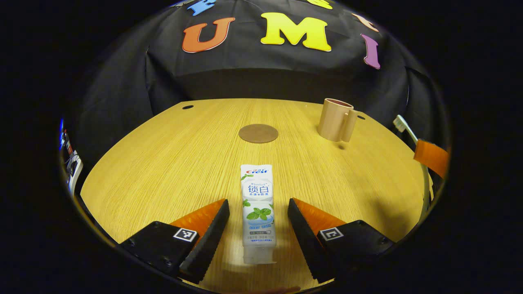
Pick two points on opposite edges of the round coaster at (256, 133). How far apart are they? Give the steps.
True span ~ 9.1 cm
Edge pixels: (238, 133), (278, 133)
Apparent span = 278 - 238 = 40 px
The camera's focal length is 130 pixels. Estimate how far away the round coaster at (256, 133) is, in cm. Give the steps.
Distance = focal length * true span / apparent span = 130 * 9.1 / 40 = 29.6 cm
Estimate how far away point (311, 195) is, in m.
0.161
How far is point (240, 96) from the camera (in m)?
0.585
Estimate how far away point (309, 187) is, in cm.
17.2
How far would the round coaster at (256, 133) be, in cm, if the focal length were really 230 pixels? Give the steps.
Distance = focal length * true span / apparent span = 230 * 9.1 / 40 = 52.3 cm
